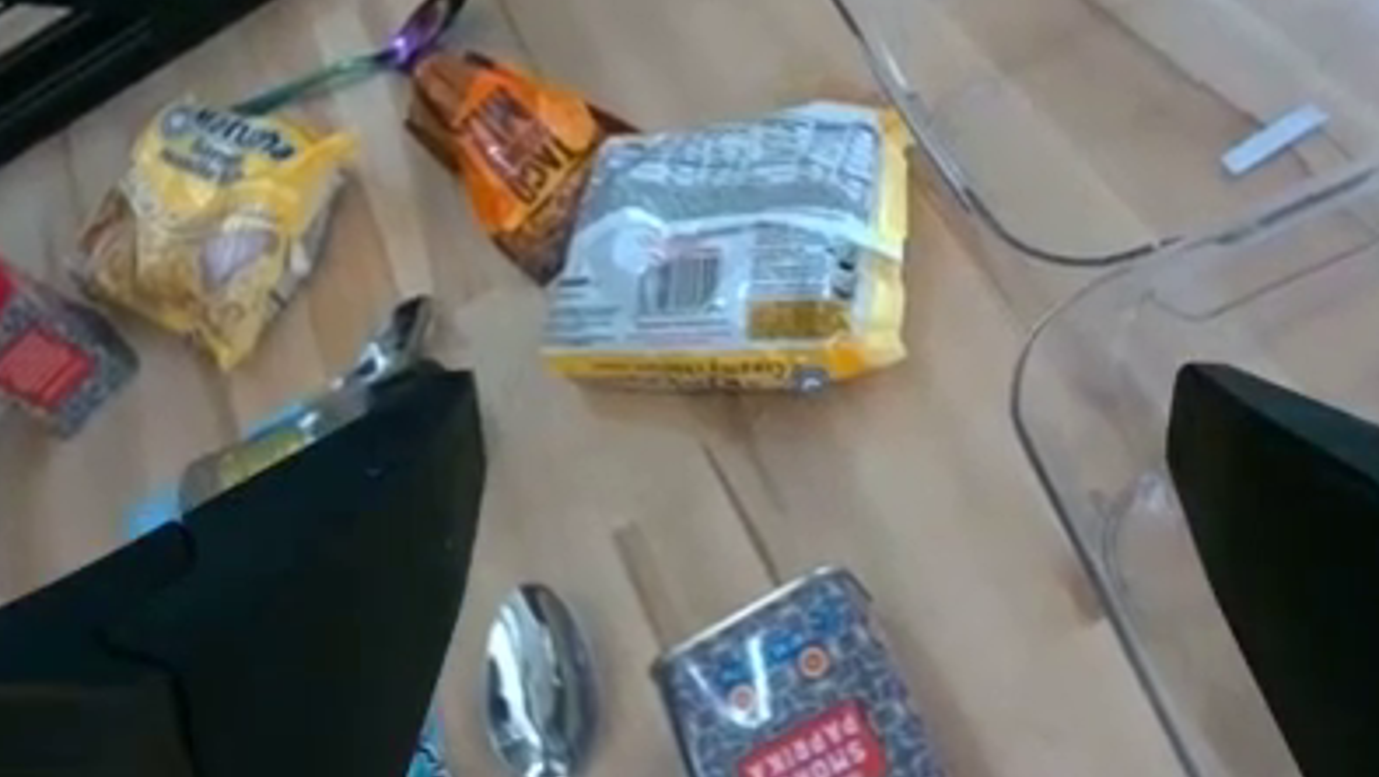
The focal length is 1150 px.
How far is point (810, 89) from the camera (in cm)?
48.6
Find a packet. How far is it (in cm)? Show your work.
Position in the image: (726, 292)
Opposite edges: (568, 246), (904, 246)
Span in the image = 904 − 568 = 336 px
Actual span ≈ 12.5 cm
Distance from the camera = focal length × actual span ÷ span in the image = 1150 × 12.5 ÷ 336 = 42.8 cm
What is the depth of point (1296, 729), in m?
0.095
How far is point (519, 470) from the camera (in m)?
0.430
